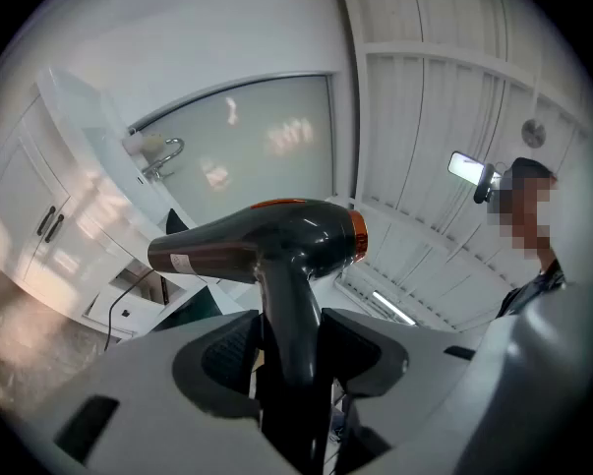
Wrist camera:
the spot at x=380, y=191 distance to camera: 1.8 m.
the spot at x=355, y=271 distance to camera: 3.4 m.
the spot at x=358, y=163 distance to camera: 1.8 m.
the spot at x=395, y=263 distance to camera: 2.4 m.
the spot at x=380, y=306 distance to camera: 3.3 m.
